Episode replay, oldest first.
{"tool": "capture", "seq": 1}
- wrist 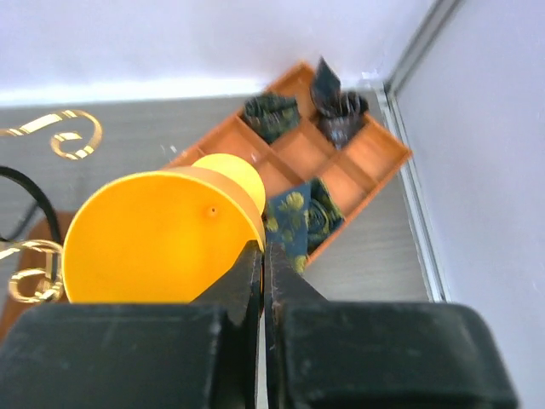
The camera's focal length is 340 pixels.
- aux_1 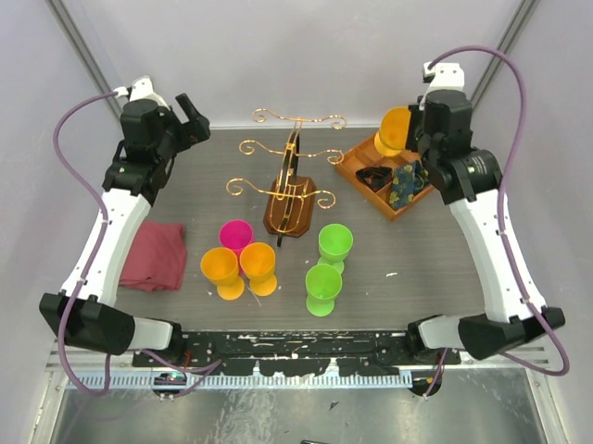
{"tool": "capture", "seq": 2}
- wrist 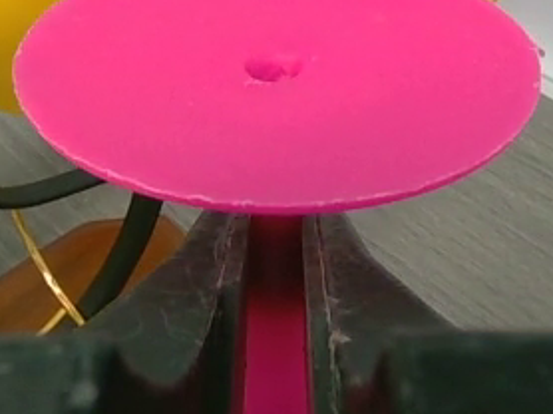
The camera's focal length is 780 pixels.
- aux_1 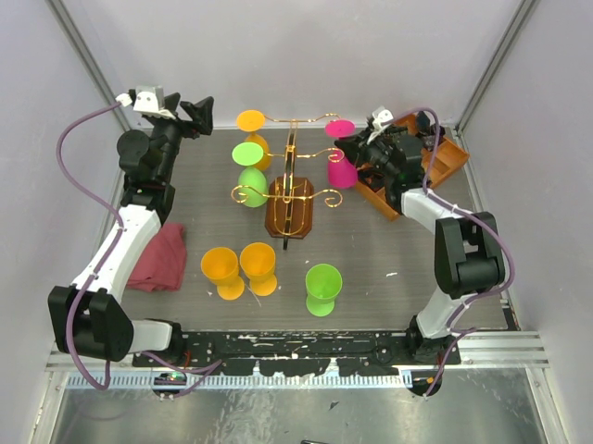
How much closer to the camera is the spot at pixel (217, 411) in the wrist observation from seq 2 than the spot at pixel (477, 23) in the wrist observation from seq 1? 38.5 centimetres
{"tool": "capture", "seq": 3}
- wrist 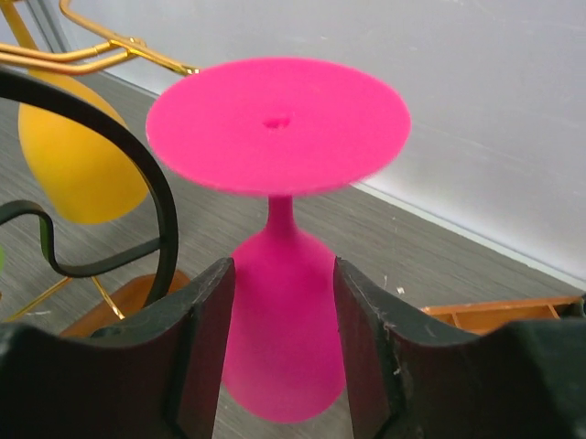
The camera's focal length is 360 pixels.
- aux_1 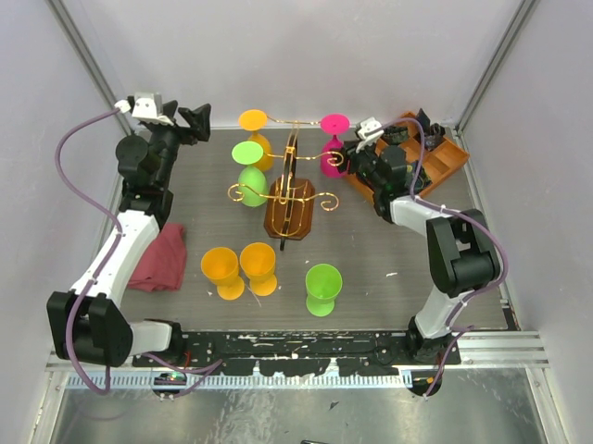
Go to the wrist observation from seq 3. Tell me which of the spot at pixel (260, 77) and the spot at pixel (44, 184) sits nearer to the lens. the spot at pixel (260, 77)
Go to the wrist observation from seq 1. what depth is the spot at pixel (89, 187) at 54.9 centimetres
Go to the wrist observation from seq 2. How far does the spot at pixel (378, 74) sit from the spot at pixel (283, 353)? 4.3 centimetres
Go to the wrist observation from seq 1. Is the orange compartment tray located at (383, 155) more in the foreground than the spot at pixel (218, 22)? no
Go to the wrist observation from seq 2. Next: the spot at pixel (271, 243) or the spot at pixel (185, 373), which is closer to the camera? the spot at pixel (185, 373)
